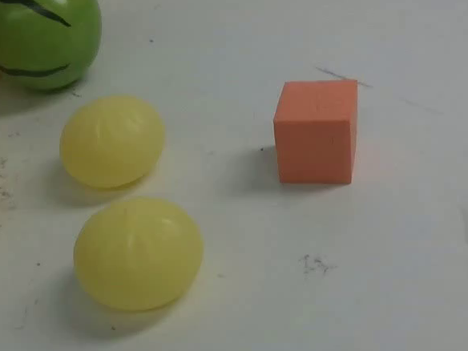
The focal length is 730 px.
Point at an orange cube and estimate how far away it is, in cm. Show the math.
Pixel: (316, 110)
Endpoints: (315, 81), (315, 183)
Size in the image = 183 - 81 = 102 px
Real size ~ 4.7 cm
Depth = focal length * real size / size in the image = 730 * 4.7 / 102 = 33.6 cm
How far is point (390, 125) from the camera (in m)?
0.362
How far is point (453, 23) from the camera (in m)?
0.418
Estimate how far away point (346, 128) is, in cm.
31.6
